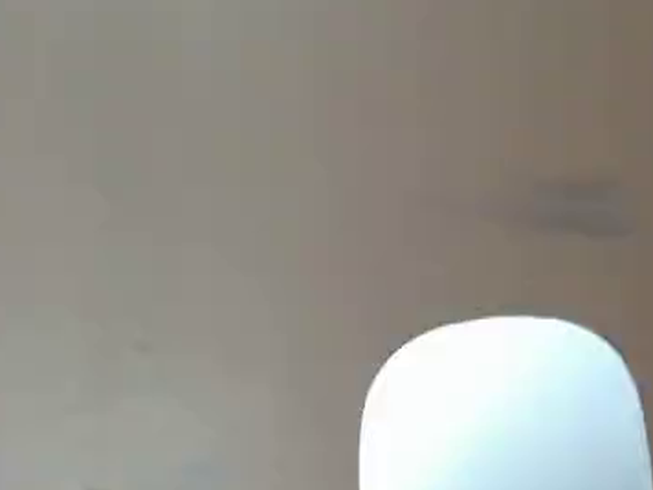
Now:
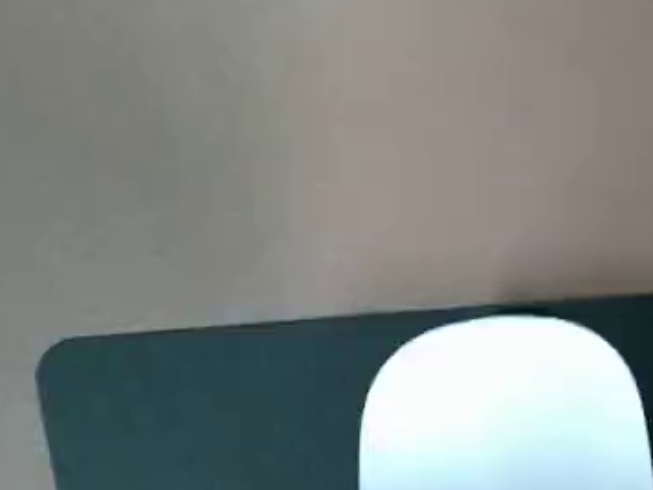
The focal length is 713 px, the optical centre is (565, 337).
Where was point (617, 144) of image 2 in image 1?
out of view
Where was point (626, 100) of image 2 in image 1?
out of view
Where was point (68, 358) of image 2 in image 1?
out of view
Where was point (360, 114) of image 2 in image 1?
out of view
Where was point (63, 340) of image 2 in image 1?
out of view
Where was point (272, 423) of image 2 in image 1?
out of view
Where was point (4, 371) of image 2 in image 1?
out of view
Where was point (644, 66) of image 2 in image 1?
out of view
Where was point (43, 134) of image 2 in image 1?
out of view
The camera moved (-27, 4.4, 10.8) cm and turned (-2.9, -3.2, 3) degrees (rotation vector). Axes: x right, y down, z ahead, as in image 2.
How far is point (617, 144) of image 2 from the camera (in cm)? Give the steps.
Match in image 1: out of view, so can't triangulate
Depth by eye ≈ 16.5 cm
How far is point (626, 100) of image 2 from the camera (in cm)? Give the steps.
Match in image 1: out of view, so can't triangulate
Depth by eye ≈ 16.4 cm
